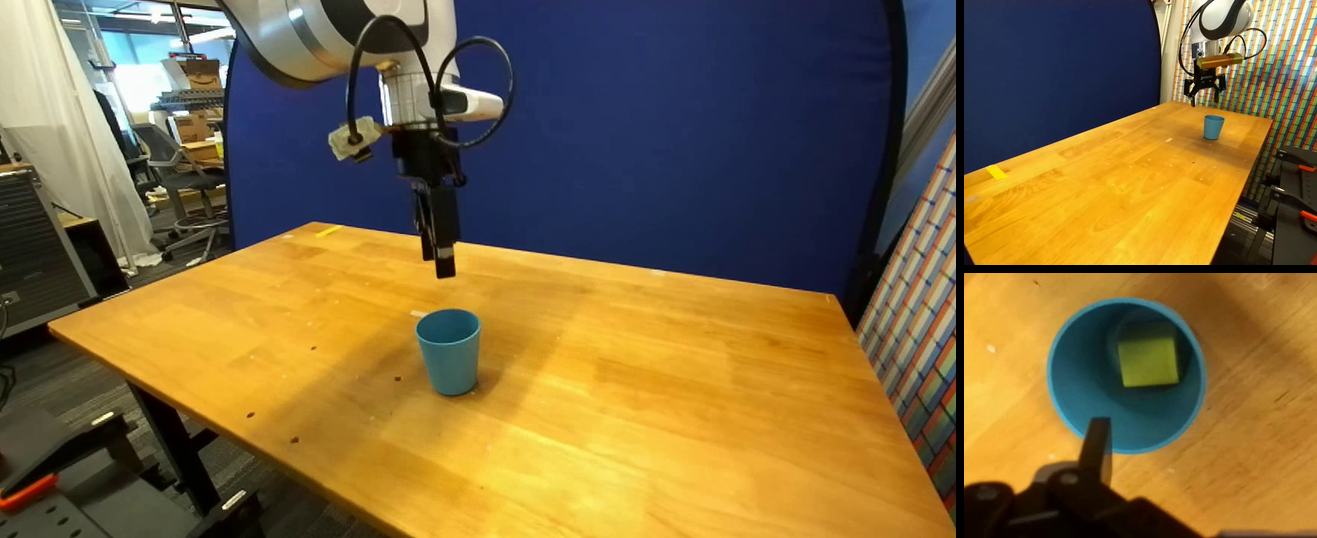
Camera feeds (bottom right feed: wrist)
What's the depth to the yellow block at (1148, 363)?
259 millimetres
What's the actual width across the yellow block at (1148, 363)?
35 millimetres
